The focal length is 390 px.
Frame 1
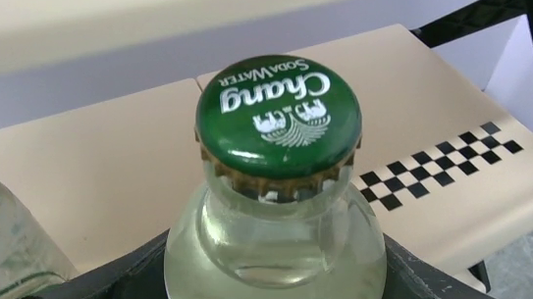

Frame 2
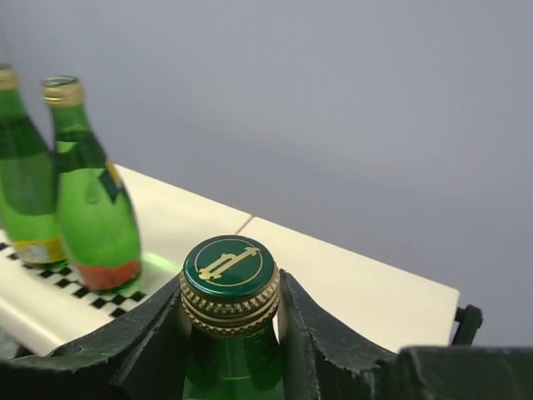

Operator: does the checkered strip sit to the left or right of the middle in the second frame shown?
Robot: Left.
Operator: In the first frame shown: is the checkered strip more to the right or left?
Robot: Right.
